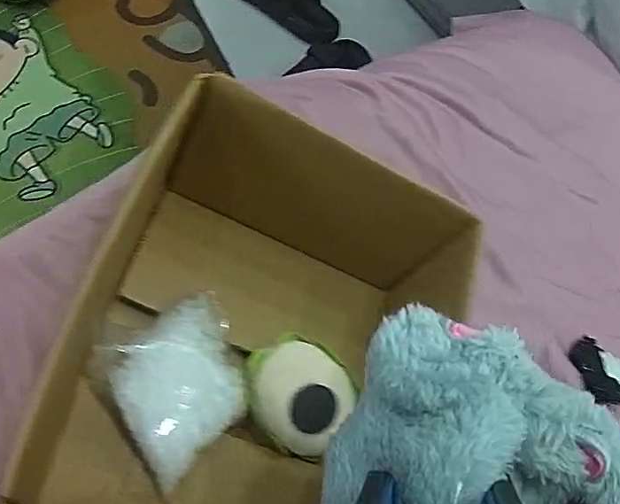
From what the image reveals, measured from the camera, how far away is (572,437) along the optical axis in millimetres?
143

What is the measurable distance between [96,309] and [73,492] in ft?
0.271

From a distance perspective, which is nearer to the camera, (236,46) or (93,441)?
(93,441)

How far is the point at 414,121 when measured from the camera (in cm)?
46.4

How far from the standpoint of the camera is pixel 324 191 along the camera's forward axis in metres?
0.325

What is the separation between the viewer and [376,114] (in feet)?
1.497

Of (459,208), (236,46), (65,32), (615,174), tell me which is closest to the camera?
(459,208)

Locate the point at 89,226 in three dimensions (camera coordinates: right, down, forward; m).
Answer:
(-0.116, -0.016, 0.335)

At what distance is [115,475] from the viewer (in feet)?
0.918

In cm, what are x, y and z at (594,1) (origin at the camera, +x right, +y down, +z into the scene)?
(30.5, -29.3, 65.8)

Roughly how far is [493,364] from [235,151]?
20.1 cm

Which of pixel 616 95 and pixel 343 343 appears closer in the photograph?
pixel 343 343

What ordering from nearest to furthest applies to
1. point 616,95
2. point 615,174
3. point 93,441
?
point 93,441 < point 615,174 < point 616,95

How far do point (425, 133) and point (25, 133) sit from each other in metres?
0.631

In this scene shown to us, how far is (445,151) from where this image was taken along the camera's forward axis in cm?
46.9

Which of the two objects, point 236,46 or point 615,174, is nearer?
point 615,174

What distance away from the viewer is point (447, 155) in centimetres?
46.8

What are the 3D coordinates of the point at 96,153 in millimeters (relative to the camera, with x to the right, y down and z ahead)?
(-302, -141, 891)

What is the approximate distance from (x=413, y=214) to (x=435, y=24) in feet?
3.777

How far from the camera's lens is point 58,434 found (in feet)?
0.901

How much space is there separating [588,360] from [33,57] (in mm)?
887

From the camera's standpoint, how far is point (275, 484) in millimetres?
305

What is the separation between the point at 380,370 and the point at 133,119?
86.5 cm
